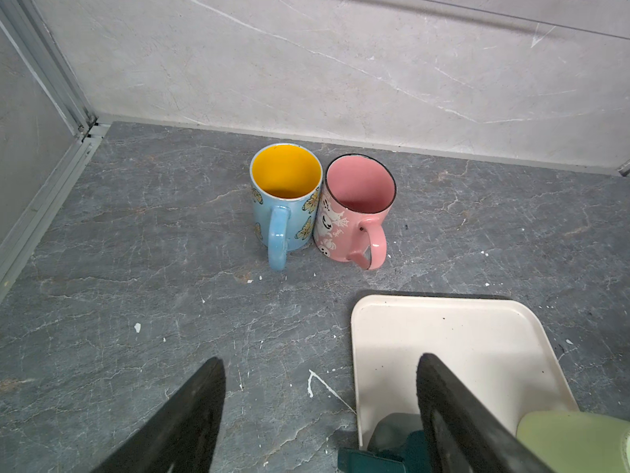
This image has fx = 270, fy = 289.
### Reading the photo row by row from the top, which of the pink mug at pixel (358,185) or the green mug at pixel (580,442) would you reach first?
the pink mug

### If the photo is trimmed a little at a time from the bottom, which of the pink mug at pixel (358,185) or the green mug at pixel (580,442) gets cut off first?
the green mug

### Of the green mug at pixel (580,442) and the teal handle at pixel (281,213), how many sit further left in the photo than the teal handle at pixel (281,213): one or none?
none

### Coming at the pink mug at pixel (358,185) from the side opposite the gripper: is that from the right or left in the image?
right

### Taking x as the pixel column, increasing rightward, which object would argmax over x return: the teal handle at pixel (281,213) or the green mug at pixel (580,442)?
the green mug

